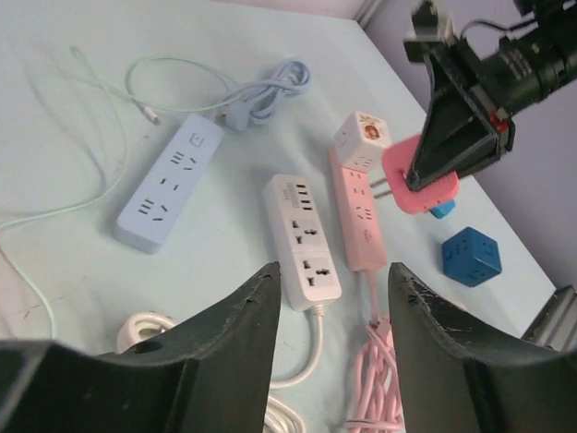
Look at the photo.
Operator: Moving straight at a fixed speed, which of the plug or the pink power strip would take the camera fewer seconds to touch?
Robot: the plug
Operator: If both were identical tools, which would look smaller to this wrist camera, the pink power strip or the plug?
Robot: the pink power strip
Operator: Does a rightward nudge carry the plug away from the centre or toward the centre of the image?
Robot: away from the centre
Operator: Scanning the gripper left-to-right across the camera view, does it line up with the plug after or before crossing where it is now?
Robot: after
